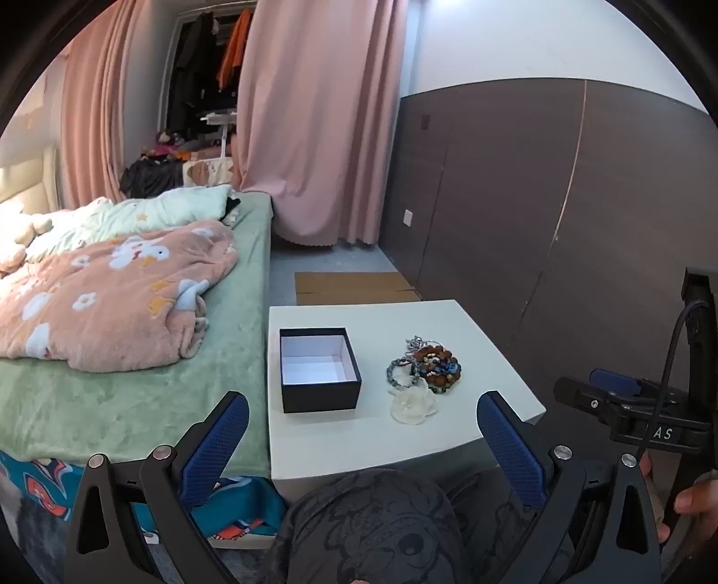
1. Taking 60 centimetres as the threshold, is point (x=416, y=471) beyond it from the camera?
No
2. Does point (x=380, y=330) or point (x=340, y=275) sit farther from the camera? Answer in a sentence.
Measured from the camera, the farther of point (x=380, y=330) and point (x=340, y=275) is point (x=340, y=275).
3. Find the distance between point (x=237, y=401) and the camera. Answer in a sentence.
The distance from the camera to point (x=237, y=401) is 10 centimetres.
